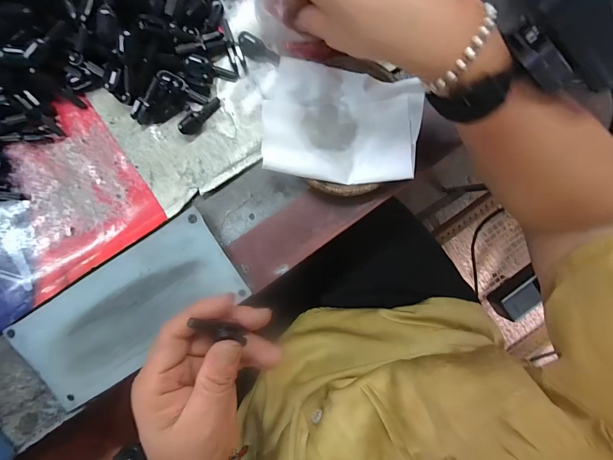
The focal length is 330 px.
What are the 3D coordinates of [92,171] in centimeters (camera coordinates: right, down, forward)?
(-18.9, -5.2, 29.4)

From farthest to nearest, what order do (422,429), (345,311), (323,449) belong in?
(345,311), (323,449), (422,429)

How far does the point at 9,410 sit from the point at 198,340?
0.785 feet

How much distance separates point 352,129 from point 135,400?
25.7 centimetres

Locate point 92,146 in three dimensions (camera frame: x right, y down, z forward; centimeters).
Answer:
(-18.9, -7.4, 29.4)

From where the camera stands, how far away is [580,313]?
218 mm

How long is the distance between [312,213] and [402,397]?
6.60 inches

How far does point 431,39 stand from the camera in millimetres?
191

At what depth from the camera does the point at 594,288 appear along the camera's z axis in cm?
21.6

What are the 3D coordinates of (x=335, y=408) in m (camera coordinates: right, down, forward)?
(0.025, 0.154, 0.286)

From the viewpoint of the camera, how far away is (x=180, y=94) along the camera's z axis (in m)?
0.287

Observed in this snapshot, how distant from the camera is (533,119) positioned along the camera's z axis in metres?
0.210

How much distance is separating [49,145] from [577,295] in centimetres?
43.0

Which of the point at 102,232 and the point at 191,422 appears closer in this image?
the point at 191,422

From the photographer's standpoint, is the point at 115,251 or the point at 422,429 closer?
the point at 422,429

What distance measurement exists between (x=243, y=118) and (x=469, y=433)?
0.291 m

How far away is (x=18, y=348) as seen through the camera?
296mm

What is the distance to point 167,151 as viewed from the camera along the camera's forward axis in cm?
29.6

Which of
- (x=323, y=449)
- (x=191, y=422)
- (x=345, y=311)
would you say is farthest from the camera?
(x=345, y=311)

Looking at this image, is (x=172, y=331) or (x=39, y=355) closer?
(x=172, y=331)

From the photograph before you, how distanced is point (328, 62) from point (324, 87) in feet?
0.065

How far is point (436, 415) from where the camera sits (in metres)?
0.235

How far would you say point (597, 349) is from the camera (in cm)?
20.3
